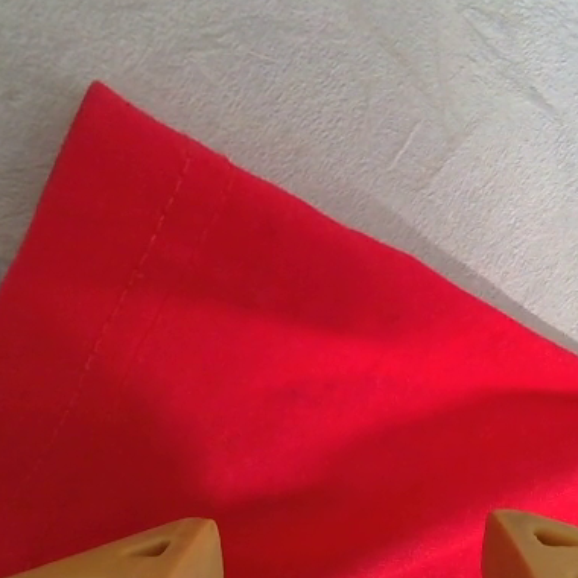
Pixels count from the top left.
distance, fingertips to the red cloth at x=198, y=349 = 3.8 cm.
